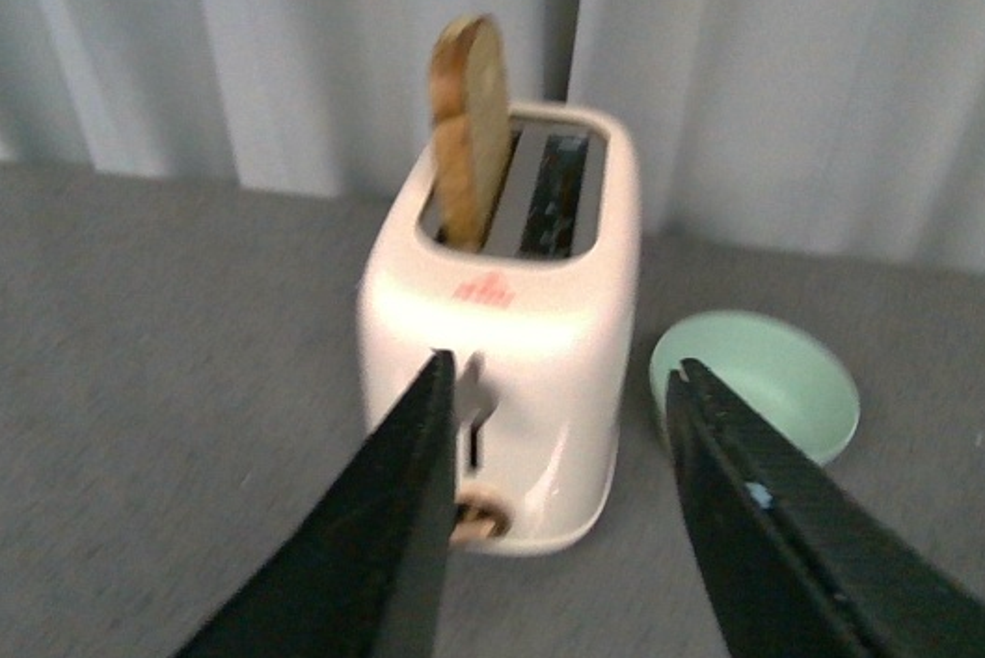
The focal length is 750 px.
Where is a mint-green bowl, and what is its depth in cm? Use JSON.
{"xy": [779, 368], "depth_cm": 48.7}
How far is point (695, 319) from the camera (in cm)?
48.7
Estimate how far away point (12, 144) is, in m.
0.729
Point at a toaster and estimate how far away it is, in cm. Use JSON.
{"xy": [531, 312], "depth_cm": 31.3}
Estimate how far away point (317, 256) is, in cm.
61.9
